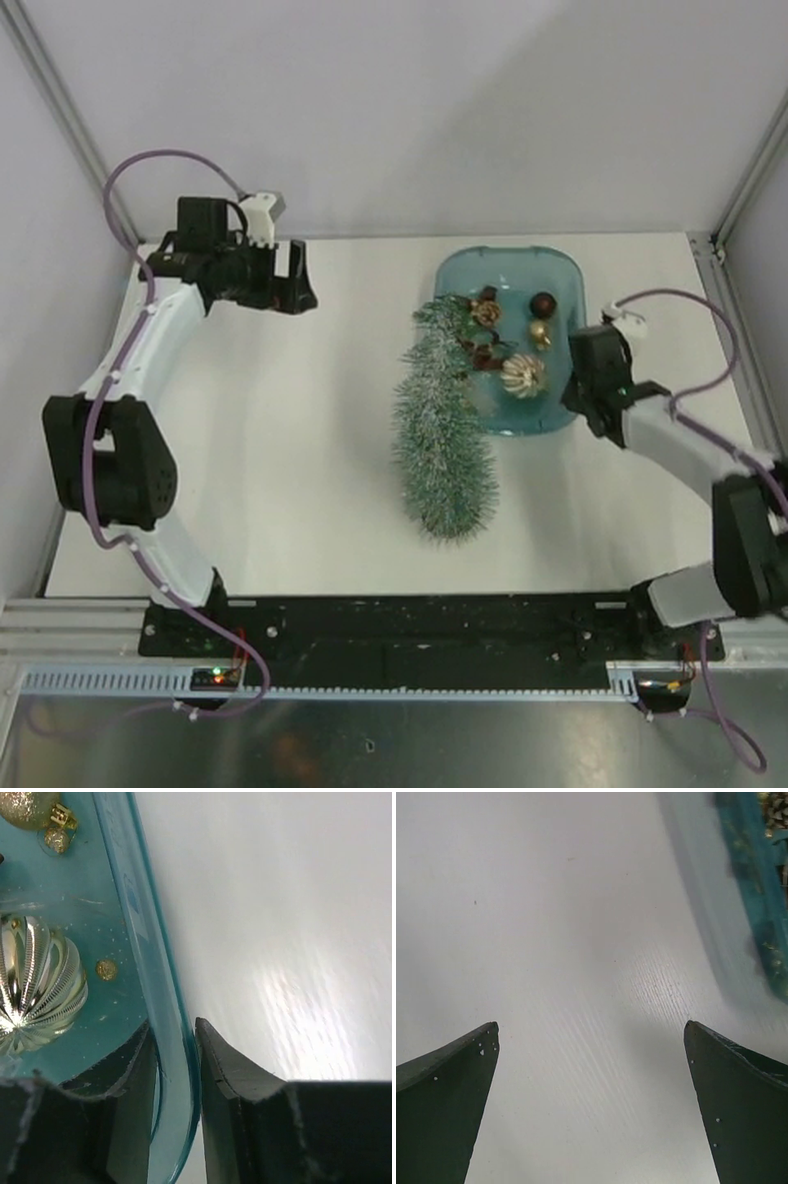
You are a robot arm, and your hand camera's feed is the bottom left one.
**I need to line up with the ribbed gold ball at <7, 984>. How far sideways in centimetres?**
8.2cm left.

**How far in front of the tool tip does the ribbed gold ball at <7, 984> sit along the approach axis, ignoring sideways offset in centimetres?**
About 1.9cm.

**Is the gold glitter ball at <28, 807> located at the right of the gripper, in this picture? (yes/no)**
No.

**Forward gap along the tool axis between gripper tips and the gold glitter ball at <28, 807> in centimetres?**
About 11.7cm.

